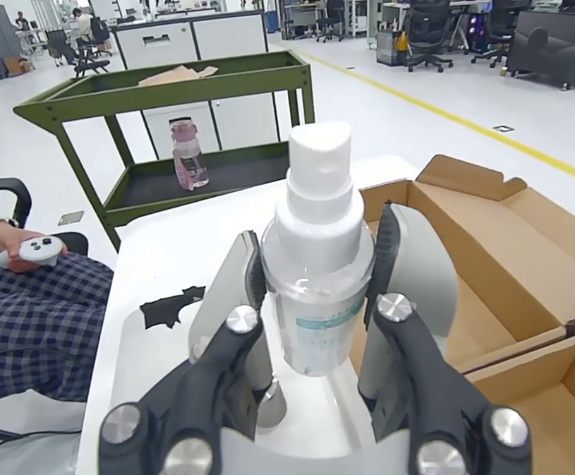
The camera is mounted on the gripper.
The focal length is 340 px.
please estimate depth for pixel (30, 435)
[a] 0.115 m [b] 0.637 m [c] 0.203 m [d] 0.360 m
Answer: b
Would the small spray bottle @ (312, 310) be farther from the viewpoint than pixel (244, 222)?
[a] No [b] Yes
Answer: a
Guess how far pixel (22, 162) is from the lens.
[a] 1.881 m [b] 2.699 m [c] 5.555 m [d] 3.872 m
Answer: b
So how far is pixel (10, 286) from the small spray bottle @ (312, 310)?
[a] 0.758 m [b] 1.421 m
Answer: a
